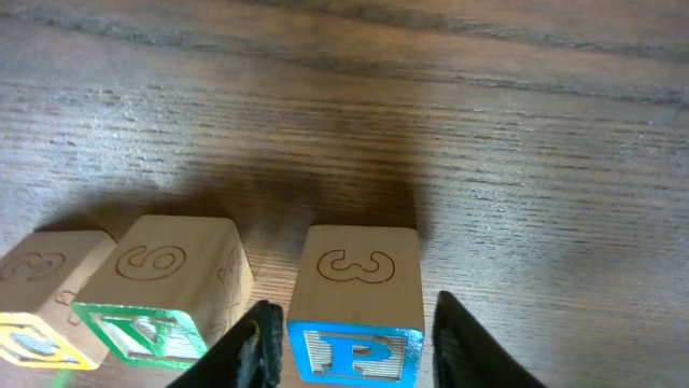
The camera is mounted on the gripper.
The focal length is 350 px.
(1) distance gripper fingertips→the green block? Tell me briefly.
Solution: 48mm.
